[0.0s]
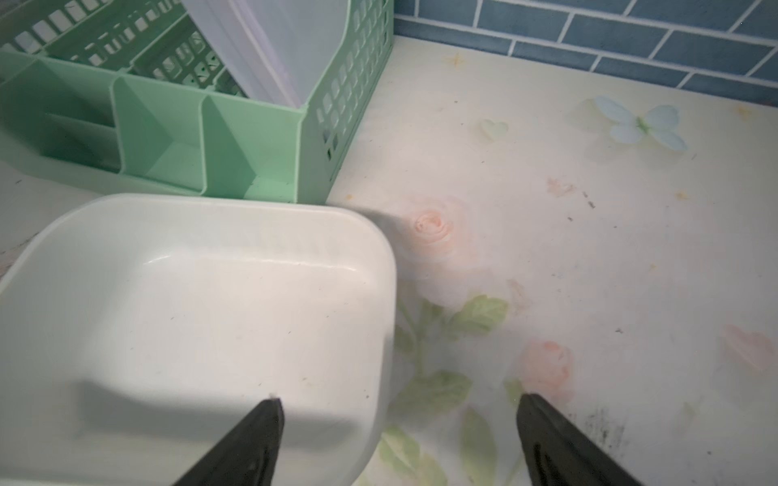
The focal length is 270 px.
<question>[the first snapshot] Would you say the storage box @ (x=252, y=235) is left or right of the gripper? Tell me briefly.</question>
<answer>The storage box @ (x=252, y=235)? left.</answer>
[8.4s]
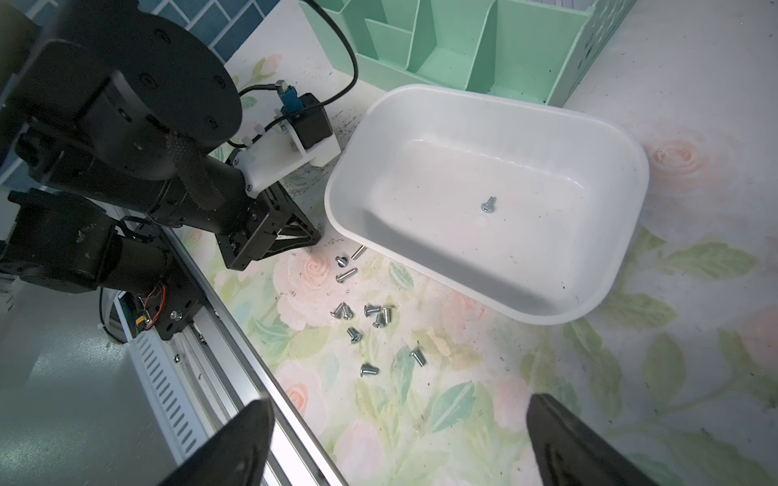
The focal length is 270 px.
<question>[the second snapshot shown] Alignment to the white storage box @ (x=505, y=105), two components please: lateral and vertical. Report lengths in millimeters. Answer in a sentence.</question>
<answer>Shift 99 millimeters right and 87 millimeters up.</answer>
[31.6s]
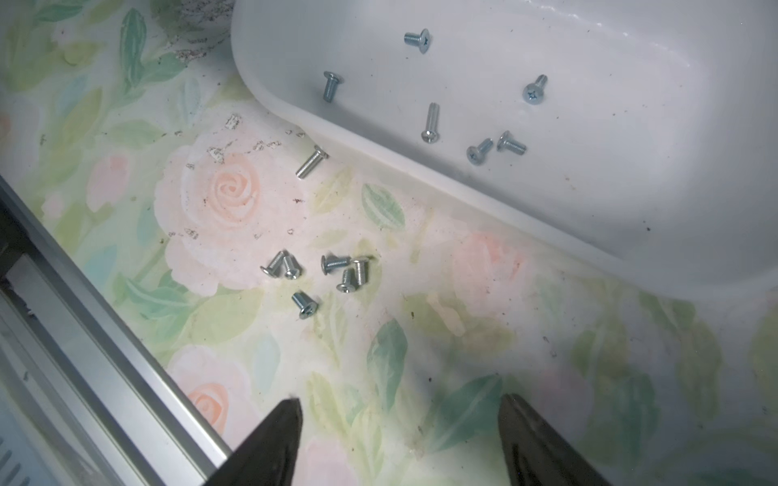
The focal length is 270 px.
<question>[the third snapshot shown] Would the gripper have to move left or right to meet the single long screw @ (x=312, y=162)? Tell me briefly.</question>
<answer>Left, as far as I can tell.</answer>
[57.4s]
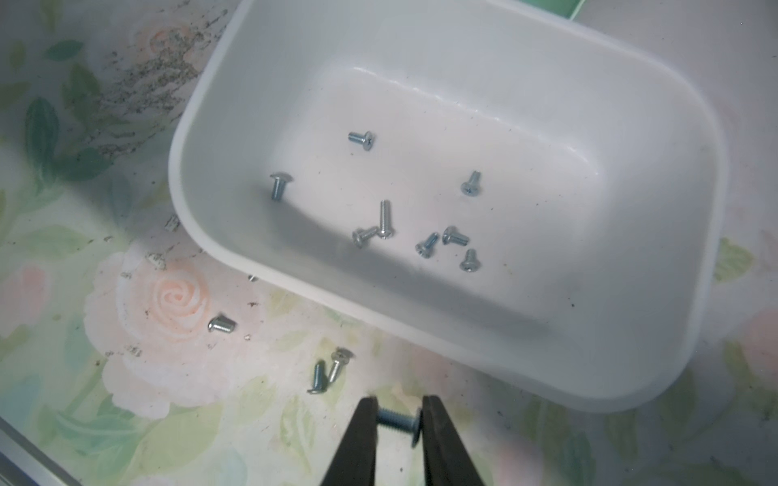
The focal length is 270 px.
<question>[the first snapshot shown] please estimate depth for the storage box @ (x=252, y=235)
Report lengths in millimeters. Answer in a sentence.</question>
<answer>It's 232 millimeters away.</answer>
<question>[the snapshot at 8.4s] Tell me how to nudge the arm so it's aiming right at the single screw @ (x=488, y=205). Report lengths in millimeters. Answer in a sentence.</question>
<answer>That's 98 millimeters right and 1 millimeter up.</answer>
